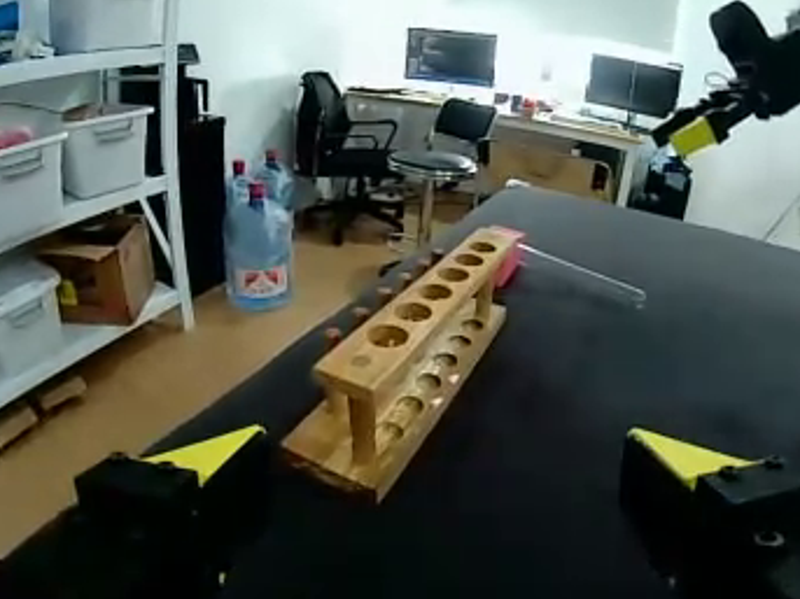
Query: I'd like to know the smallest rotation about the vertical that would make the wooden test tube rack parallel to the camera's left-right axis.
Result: 60 degrees
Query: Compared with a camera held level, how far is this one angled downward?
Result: 29 degrees
